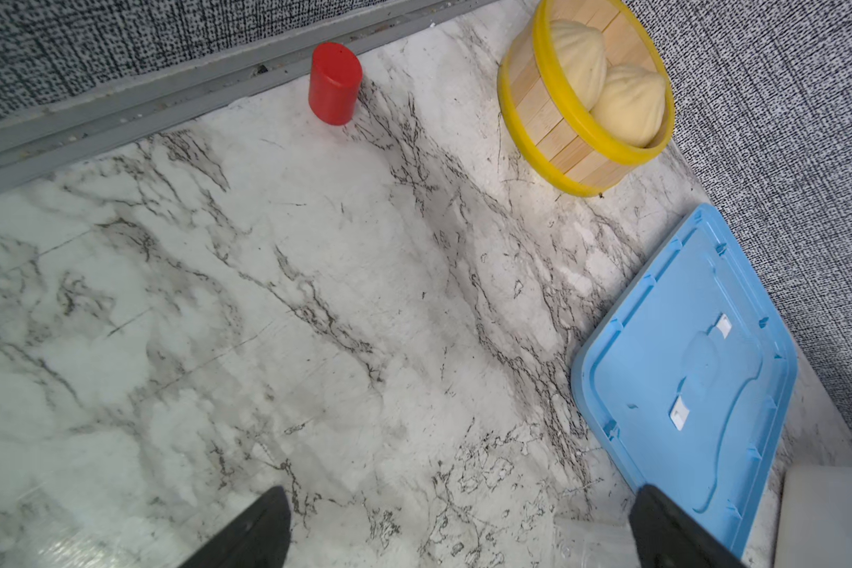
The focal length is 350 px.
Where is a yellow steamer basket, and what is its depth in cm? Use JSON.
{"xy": [571, 151], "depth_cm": 29.9}
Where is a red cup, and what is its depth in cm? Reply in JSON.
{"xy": [335, 78], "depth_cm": 21.3}
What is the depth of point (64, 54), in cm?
20.4
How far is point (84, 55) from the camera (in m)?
0.211
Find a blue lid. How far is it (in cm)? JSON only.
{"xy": [683, 378], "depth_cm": 35.6}
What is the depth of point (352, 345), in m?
0.221
